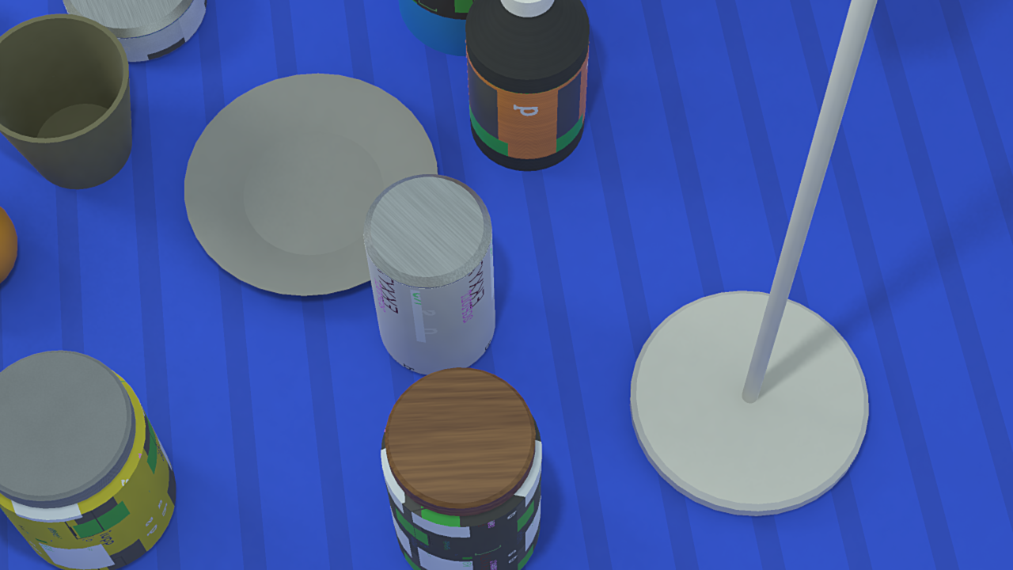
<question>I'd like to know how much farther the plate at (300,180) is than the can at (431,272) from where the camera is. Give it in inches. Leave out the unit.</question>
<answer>6.3</answer>
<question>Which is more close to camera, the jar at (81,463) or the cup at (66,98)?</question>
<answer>jar</answer>
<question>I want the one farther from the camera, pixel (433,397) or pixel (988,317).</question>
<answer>pixel (988,317)</answer>
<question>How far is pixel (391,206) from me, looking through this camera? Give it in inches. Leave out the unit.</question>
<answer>36.9</answer>
